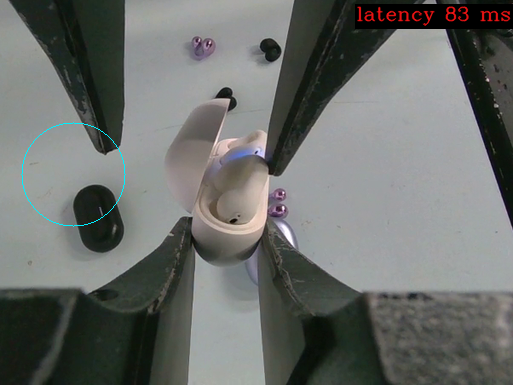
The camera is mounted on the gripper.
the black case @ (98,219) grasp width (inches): 1.6
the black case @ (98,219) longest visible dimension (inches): 2.6
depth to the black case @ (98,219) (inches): 13.2
